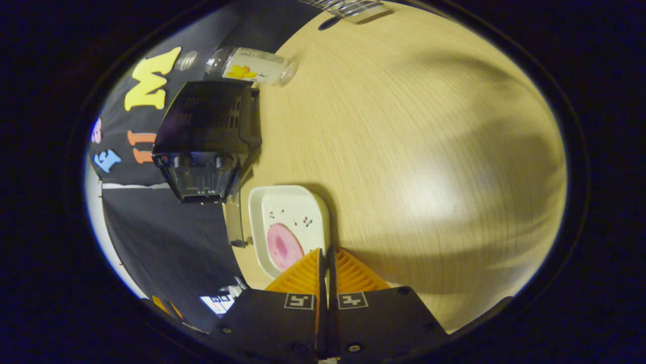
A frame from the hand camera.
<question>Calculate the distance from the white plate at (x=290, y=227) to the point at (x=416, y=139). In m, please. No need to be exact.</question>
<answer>0.17 m.</answer>
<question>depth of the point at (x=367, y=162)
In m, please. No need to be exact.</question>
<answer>0.12 m.</answer>
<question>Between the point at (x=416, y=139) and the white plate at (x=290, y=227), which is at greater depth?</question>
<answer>The white plate at (x=290, y=227).</answer>
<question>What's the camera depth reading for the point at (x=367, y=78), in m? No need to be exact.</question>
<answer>0.11 m.</answer>
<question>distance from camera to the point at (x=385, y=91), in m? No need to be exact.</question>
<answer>0.10 m.</answer>
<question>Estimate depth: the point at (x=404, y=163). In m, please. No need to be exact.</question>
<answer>0.10 m.</answer>
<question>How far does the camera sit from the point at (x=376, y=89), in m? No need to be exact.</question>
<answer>0.10 m.</answer>
